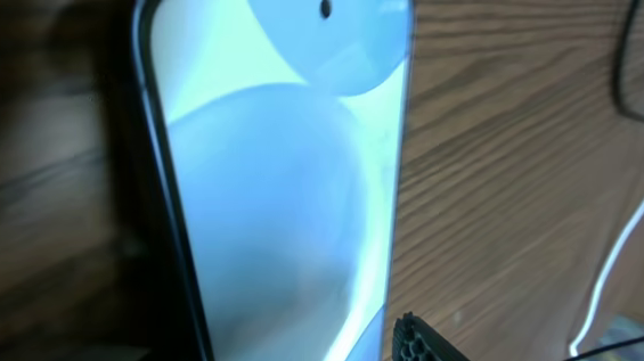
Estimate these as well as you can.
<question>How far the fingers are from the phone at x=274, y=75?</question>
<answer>6.3 centimetres.</answer>
